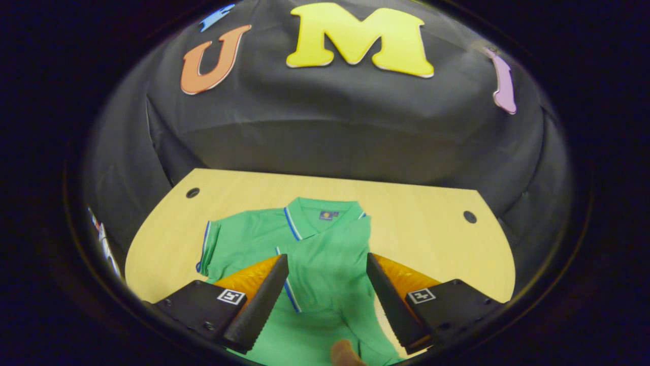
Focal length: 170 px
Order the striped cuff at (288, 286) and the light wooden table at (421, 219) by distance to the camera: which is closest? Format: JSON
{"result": "striped cuff"}
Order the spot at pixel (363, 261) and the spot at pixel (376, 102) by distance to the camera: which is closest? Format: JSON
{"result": "spot at pixel (363, 261)"}
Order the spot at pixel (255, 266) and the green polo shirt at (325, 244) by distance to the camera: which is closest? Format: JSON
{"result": "spot at pixel (255, 266)"}
